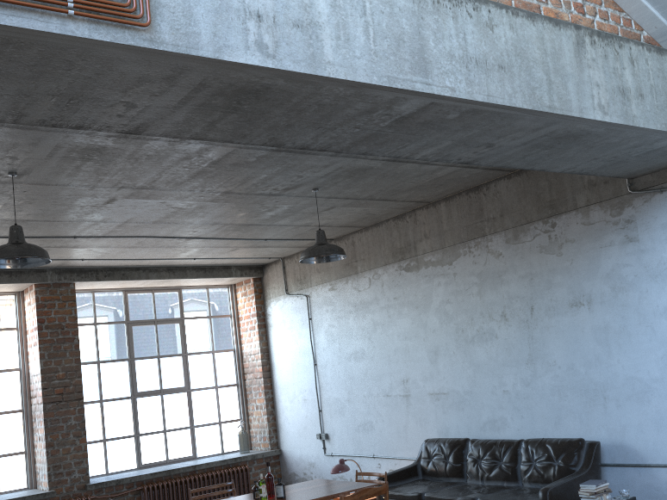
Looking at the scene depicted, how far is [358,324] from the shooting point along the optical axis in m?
10.7

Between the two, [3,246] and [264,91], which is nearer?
[264,91]

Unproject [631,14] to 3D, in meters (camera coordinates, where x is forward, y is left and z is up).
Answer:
(5.69, -2.23, 1.77)

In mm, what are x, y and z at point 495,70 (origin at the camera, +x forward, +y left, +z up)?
(4573, -967, 1077)

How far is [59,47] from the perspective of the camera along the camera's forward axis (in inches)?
128

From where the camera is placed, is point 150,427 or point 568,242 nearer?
point 568,242

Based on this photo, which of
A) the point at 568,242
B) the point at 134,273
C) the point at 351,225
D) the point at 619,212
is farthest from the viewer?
the point at 134,273

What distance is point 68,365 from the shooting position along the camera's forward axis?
36.1ft

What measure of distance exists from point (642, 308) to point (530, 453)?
6.15 feet

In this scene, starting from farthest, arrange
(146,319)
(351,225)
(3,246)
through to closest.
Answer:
(146,319) → (351,225) → (3,246)

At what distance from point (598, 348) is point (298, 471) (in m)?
6.18

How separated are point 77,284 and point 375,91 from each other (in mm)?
8455

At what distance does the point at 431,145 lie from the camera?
5.25 metres

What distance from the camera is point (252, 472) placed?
1220 cm

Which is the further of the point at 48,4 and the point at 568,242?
the point at 568,242

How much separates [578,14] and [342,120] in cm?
206

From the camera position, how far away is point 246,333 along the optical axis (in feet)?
43.0

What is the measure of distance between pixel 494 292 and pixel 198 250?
445cm

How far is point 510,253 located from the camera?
8.32 metres

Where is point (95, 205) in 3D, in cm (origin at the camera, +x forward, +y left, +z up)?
(777, 237, 44)

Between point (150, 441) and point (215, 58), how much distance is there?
9.83 meters

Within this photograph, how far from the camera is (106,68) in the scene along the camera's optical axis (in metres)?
3.50

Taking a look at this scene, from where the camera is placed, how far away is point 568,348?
7.67 m
